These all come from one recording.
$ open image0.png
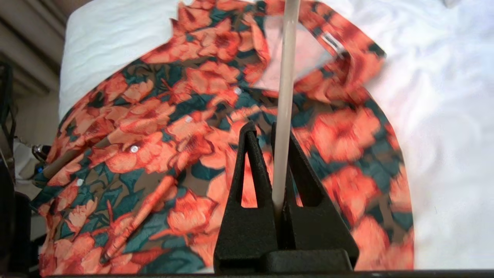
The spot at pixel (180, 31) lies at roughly 56.9 centimetres from the camera.
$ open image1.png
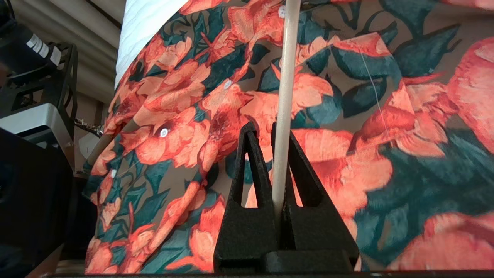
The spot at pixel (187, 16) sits 38.6 centimetres from the camera.
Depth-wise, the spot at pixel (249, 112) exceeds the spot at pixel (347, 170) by 6.1 centimetres.
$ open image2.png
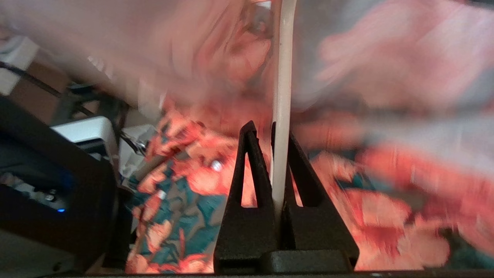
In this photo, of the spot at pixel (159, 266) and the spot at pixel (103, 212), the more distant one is the spot at pixel (103, 212).
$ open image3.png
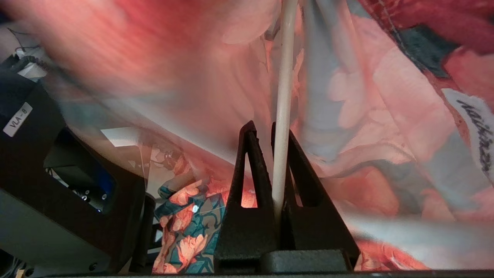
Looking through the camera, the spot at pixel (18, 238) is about 30.0 centimetres away.
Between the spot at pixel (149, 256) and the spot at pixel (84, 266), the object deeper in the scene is the spot at pixel (149, 256).
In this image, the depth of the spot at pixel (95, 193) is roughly 47.1 centimetres.
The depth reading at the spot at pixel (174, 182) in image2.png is 37.9 centimetres.
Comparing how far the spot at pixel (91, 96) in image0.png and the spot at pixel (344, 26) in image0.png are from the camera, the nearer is the spot at pixel (344, 26) in image0.png.
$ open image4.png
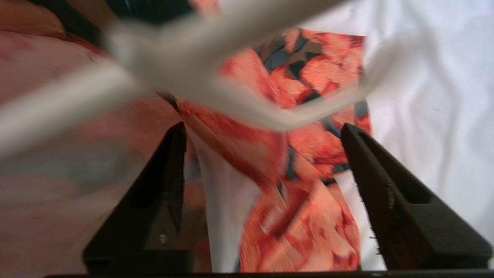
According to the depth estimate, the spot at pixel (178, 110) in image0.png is 45.5 centimetres from the camera.
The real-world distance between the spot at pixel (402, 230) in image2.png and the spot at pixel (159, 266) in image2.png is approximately 27.2 centimetres.
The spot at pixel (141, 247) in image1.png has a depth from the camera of 25.7 centimetres.
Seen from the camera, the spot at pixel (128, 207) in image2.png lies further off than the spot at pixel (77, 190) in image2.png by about 6.6 centimetres.
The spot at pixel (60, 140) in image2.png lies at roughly 38.0 centimetres from the camera.
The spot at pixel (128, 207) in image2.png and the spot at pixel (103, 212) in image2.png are 4.0 centimetres apart.
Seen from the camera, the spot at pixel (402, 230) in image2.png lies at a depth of 20.6 centimetres.
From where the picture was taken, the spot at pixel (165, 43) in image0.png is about 56.2 centimetres away.
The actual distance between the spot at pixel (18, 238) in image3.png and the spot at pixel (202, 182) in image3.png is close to 24.2 centimetres.
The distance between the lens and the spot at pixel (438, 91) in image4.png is 26.0 centimetres.
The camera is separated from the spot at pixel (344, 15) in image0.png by 49.2 centimetres.
